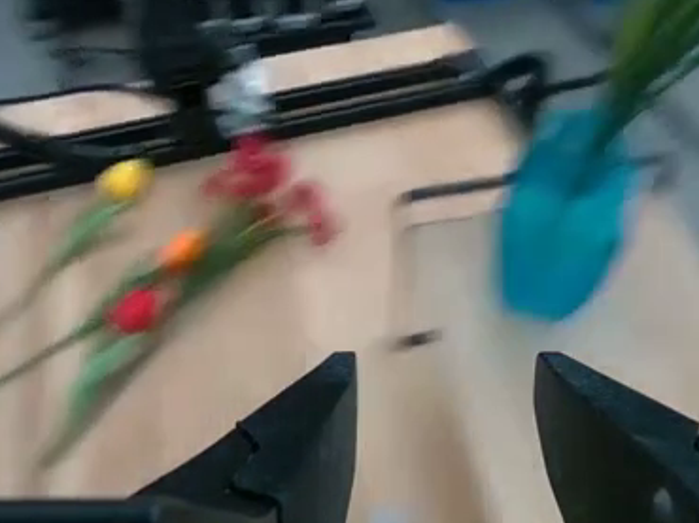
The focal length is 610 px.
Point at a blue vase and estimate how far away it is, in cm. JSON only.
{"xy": [573, 189], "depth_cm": 31.3}
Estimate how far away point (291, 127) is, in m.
0.74
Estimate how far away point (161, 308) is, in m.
0.58
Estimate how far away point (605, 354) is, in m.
0.37
